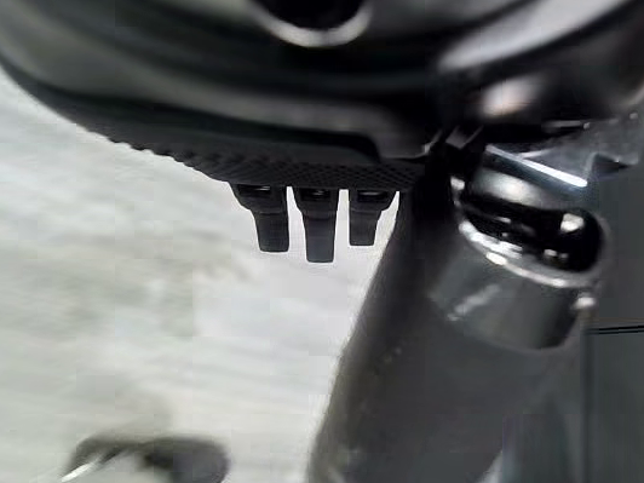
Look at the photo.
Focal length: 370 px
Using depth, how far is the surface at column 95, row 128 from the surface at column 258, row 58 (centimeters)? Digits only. 3.3
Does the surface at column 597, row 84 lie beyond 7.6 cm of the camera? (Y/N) N.
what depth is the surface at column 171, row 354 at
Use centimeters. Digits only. 57.9
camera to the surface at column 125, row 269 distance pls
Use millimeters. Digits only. 587
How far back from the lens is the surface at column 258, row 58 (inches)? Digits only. 2.0
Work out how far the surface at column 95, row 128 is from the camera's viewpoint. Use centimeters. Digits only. 6.6
